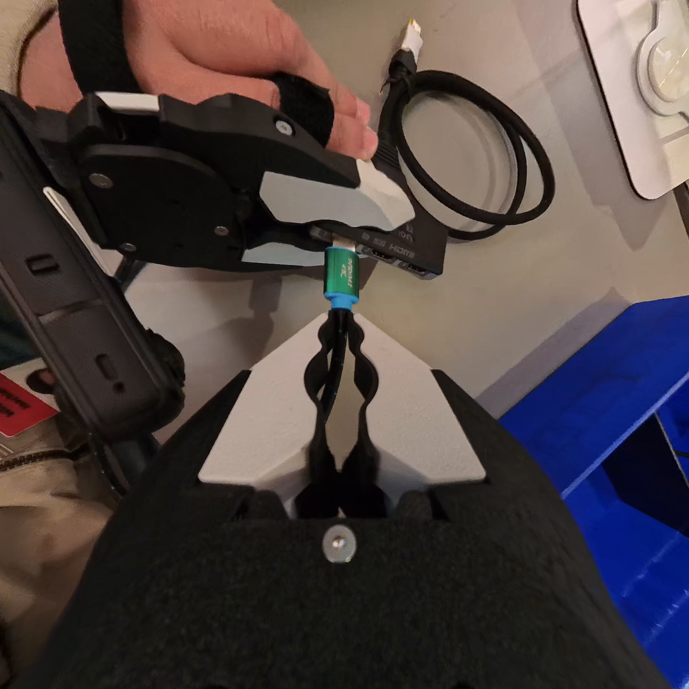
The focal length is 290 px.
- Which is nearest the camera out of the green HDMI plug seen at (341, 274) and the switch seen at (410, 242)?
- the green HDMI plug
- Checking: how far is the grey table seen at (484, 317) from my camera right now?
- 28.1 cm
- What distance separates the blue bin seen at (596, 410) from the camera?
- 22.5 cm
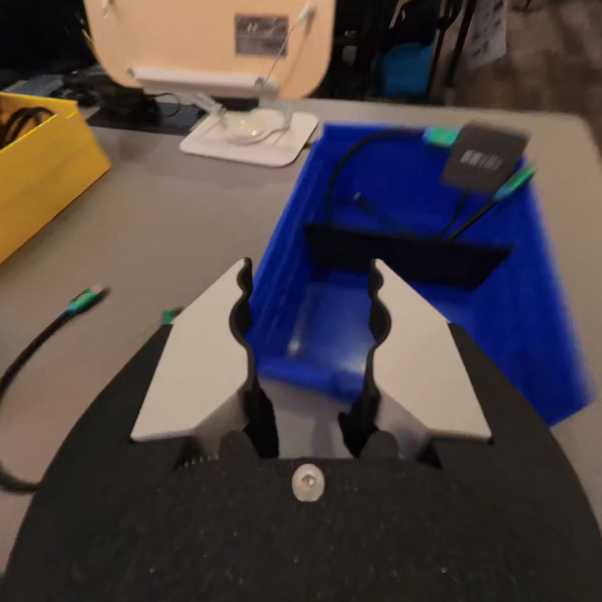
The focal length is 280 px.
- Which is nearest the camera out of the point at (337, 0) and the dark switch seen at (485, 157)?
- the dark switch seen at (485, 157)
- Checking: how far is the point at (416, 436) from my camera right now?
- 6.4 cm
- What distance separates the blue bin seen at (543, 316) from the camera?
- 19.2 cm
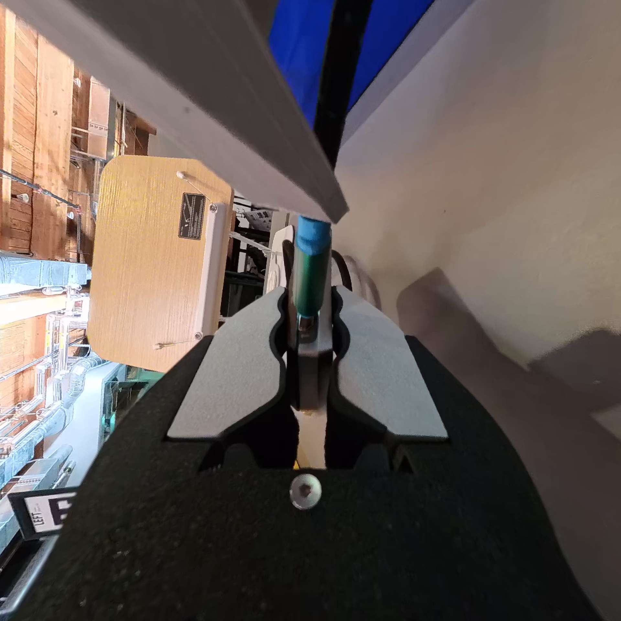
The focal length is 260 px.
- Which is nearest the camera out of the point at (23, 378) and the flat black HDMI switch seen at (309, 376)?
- the flat black HDMI switch seen at (309, 376)
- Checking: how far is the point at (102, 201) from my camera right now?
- 43.1 cm
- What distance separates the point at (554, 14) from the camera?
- 10.8 cm
